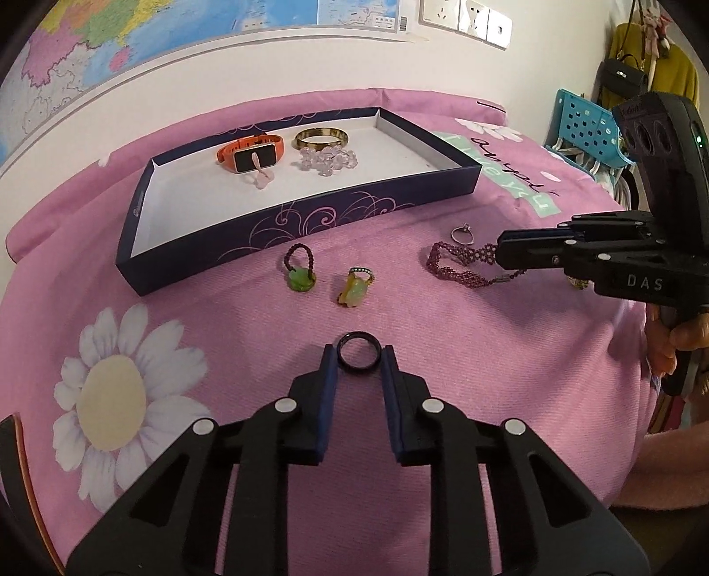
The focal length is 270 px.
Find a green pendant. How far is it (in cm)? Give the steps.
Location: (299, 281)
Endpoints: (288, 279), (316, 279)
Span in pixels = 316 - 288 = 28 px
Physical span ≈ 1.6 cm
Distance from the camera = focal length · physical span / span in pixels = 270 · 1.6 / 28 = 15.4 cm
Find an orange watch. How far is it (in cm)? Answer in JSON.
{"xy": [235, 157], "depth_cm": 21.9}
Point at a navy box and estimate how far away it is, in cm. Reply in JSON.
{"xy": [195, 216], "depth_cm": 19.0}
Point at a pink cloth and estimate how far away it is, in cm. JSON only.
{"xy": [550, 355], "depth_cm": 13.1}
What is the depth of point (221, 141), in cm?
25.0
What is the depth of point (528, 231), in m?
0.15
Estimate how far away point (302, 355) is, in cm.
12.9
